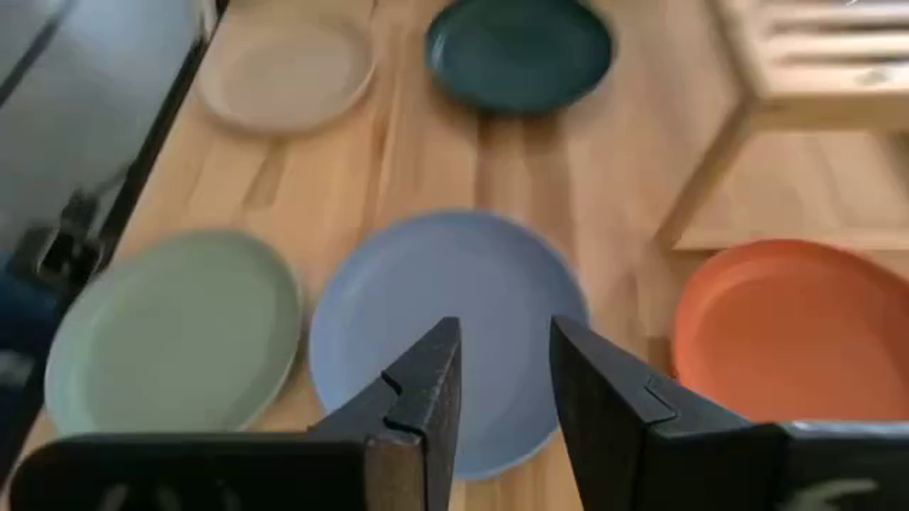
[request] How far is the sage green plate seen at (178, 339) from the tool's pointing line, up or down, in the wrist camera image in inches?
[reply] Jog 5.2 in down.
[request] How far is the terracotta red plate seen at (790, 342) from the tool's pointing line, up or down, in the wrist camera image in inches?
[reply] Jog 4.8 in down.
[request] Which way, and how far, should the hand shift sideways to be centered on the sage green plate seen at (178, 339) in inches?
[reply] Should be 9.3 in to the left.
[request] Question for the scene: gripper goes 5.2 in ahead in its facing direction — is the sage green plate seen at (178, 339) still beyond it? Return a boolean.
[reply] True
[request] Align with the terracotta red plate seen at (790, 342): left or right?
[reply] It's right for the terracotta red plate seen at (790, 342).
